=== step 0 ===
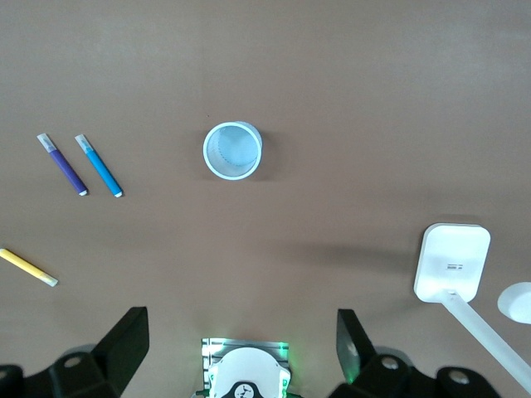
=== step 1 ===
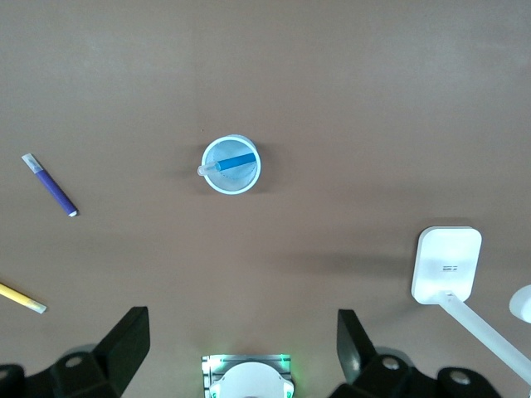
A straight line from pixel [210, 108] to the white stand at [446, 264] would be 0.549 m long.
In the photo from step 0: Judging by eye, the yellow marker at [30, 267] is 0.686 m from the camera.
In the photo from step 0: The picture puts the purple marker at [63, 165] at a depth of 0.610 m.
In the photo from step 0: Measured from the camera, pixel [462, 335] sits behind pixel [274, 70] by 0.141 m.
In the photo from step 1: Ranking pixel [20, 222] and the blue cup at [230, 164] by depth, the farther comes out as pixel [20, 222].
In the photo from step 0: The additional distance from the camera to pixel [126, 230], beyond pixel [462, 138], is 0.089 m.
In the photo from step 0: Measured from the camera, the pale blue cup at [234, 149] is 0.582 m away.
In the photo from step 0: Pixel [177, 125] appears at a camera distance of 0.586 m.
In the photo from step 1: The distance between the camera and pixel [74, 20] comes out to 0.518 m.
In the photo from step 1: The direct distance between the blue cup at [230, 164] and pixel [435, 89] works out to 0.383 m.
